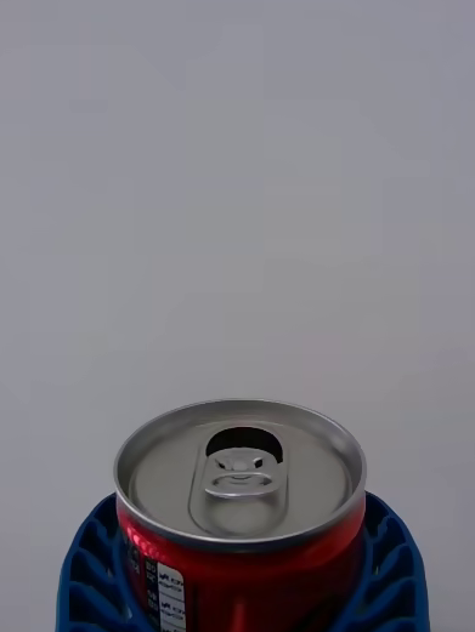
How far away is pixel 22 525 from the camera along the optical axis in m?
0.334

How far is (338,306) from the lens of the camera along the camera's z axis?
0.298m

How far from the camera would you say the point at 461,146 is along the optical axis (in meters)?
0.285

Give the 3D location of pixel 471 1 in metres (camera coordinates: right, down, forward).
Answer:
(0.138, -0.185, 0.282)

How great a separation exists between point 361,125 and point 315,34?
0.207 feet

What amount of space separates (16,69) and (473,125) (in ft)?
0.971

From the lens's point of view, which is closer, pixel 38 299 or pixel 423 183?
pixel 423 183

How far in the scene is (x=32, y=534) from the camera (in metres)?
0.334

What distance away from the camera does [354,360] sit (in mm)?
297

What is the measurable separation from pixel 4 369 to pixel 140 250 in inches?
5.07

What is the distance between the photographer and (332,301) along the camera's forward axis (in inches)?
11.77

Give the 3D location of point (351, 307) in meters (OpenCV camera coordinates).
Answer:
(0.071, -0.005, 0.297)

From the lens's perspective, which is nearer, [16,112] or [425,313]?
[425,313]

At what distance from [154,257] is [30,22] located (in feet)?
0.583

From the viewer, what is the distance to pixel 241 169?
30.5 centimetres

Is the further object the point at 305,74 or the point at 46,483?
the point at 46,483

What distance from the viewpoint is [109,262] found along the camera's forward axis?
32.0cm

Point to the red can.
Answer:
[241, 514]
